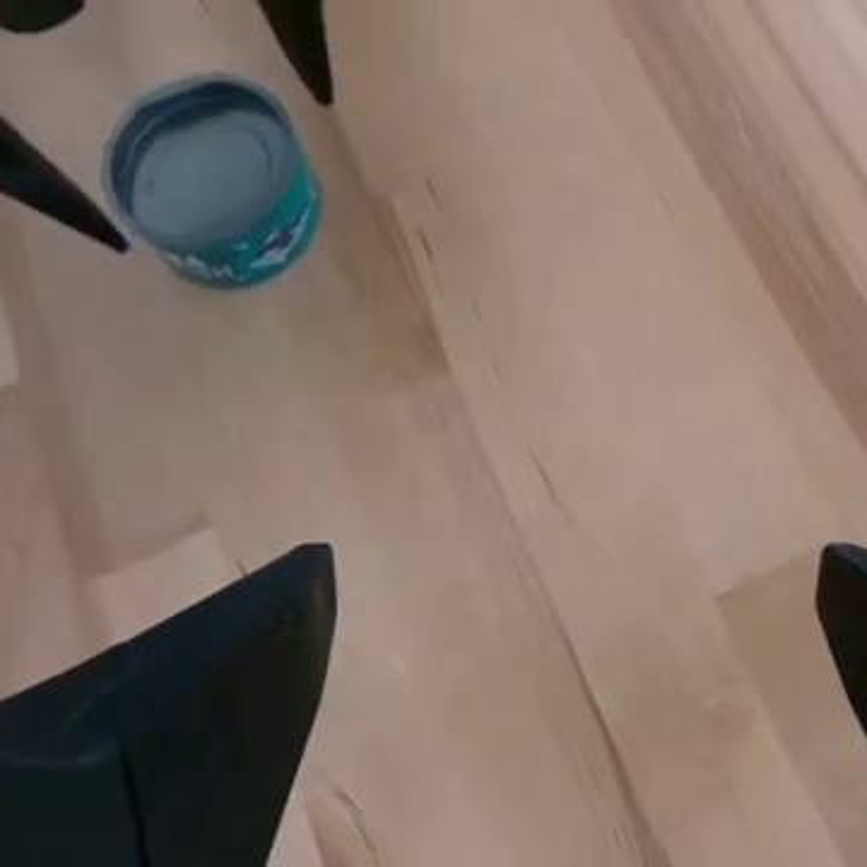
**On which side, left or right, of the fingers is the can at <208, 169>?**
Left

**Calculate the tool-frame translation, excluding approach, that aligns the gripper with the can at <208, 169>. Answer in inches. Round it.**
Left 4 in, then up 2 in

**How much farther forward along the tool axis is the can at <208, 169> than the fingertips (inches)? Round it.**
About 7 in

